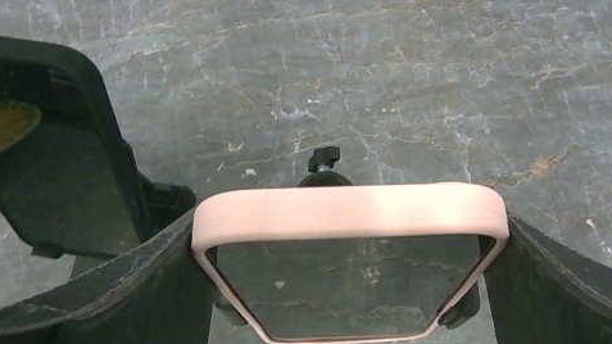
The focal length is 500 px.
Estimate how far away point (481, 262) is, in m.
0.132
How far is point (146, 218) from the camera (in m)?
0.270
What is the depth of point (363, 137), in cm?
40.0
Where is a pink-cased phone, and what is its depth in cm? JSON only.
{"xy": [444, 208], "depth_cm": 11.2}
